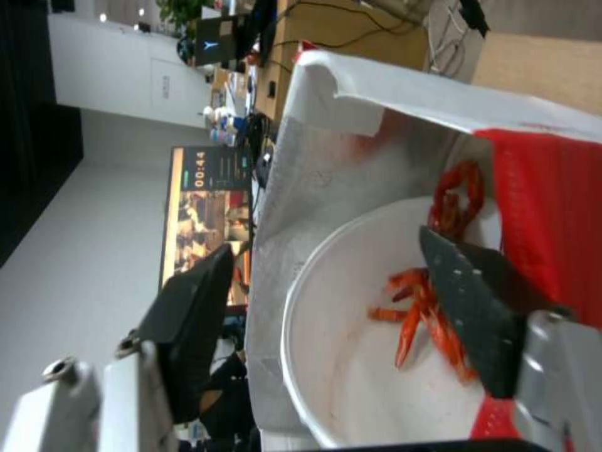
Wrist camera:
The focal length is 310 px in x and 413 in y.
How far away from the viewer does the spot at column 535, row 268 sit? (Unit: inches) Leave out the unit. 5.6
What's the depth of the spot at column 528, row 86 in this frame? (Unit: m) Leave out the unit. 0.368
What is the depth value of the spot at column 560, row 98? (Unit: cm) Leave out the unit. 33.6
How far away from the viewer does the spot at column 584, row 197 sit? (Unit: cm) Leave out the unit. 14.4
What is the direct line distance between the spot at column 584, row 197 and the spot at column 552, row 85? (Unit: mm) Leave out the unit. 274
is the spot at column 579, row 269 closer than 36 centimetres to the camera yes
